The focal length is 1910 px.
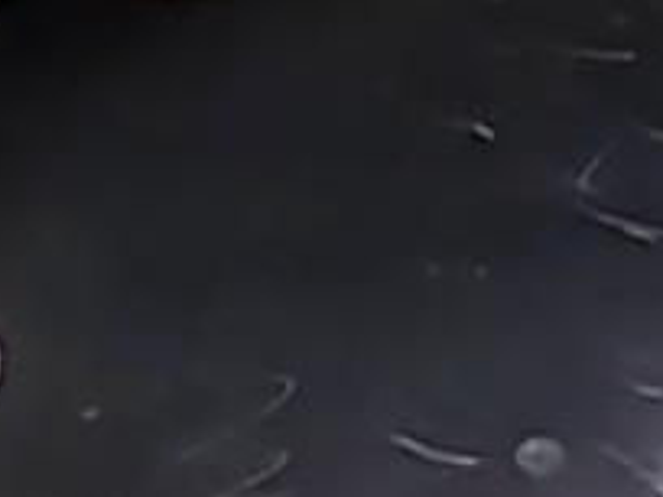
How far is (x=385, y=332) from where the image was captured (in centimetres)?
34.1

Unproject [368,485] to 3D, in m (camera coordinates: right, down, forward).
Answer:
(0.006, 0.039, 0.314)

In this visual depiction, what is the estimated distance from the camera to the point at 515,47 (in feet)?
1.370

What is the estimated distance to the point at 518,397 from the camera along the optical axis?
0.324m

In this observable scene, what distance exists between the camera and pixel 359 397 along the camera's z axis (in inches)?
12.90

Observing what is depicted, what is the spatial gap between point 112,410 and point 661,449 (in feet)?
0.304

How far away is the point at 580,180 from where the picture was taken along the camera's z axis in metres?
0.372

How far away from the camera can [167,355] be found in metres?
0.341

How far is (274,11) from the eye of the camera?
0.439 metres

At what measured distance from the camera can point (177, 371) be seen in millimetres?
337

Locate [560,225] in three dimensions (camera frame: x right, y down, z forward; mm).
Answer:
(44, -4, 364)

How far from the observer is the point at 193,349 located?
342mm

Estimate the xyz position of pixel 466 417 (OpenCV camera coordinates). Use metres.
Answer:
(0.023, 0.028, 0.321)
